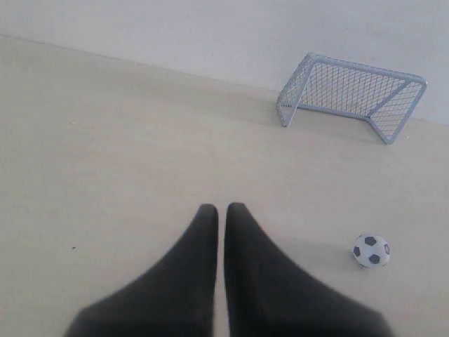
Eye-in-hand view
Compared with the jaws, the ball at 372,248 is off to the right.
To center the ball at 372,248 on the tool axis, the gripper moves 145 mm to the right and 137 mm down.
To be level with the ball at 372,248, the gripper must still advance 187 mm.
